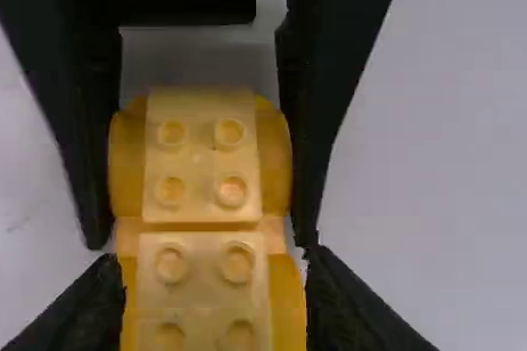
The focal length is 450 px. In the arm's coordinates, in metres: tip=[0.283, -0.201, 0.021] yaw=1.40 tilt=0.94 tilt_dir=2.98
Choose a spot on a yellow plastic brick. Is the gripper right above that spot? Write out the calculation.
Yellow plastic brick: pixel (203, 158)
Where the gripper would land: (214, 278)
Error right in the image ~ -0.004 m
Error up in the image ~ 0.033 m
Image right, in the arm's axes = (cos(yaw), sin(yaw)) = (cos(1.40), sin(1.40)) = (0.170, 0.985)
Image up, in the arm's axes = (-sin(yaw), cos(yaw)) = (-0.985, 0.170)
Move = error right * image right + error up * image up = -0.004 * (0.170, 0.985) + 0.033 * (-0.985, 0.170) = (-0.033, 0.002) m
Goal = tip + move = (0.283, -0.201) + (-0.033, 0.002) = (0.250, -0.199) m
Length of the move = sqrt((-0.033)**2 + 0.002**2) = 0.033 m
Lined up (within 0.02 m)? 0.033 >= 0.02, so no
